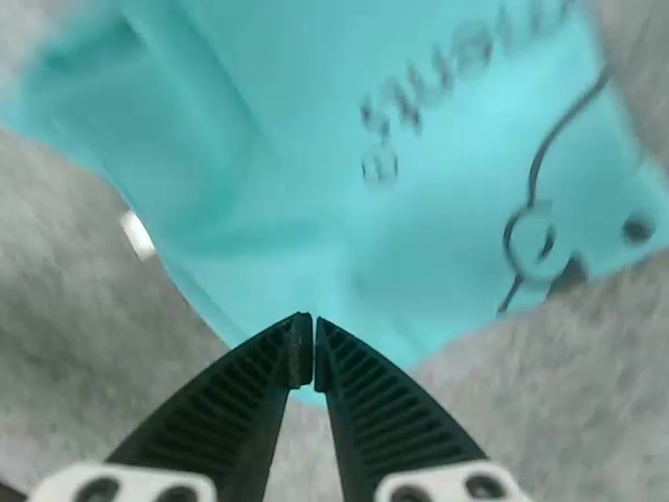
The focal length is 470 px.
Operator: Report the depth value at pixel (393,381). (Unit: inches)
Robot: 4.1 in.
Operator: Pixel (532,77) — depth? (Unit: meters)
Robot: Close to 0.155 m.
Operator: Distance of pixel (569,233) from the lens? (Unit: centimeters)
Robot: 17.8 cm, roughly.
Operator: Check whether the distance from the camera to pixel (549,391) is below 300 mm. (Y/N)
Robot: Y.
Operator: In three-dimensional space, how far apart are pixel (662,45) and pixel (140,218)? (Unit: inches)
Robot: Just about 7.4 in.
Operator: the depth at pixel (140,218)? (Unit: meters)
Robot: Somewhere near 0.180 m.
